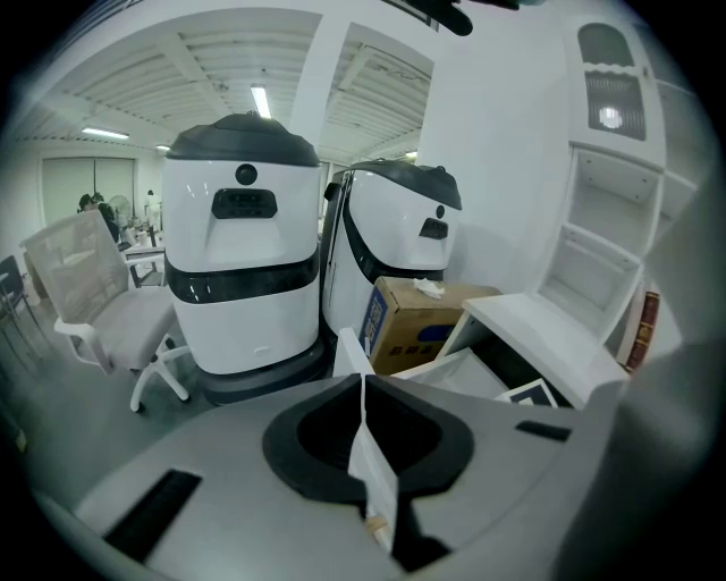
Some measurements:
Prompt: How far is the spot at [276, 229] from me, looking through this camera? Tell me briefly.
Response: Close to 0.469 m.

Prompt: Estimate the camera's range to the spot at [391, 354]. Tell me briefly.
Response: About 0.509 m from the camera.

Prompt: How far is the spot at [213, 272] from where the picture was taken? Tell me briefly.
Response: The spot at [213, 272] sits about 0.397 m away.

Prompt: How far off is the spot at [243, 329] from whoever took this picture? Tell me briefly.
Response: It's about 0.521 m away.

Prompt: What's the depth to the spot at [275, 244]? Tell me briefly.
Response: 0.483 m from the camera.

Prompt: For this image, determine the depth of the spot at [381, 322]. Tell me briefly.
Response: That's 0.475 m.

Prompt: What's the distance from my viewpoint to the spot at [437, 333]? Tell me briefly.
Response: Somewhere near 0.486 m.

